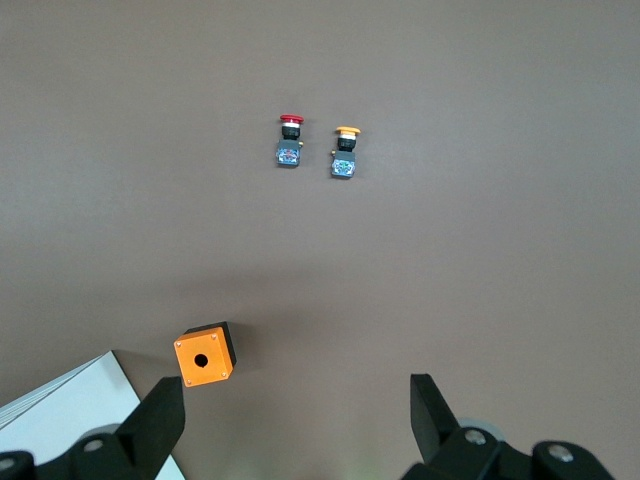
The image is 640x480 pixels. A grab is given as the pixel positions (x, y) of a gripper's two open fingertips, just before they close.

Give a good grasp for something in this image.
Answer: [[274, 141], [308, 142]]

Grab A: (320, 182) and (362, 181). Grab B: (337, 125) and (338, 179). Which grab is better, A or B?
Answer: B

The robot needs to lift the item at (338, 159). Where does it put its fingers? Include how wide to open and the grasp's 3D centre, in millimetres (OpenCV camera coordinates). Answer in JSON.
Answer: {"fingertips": [[329, 151], [360, 154]], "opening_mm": 51, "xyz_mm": [36, -144, 631]}

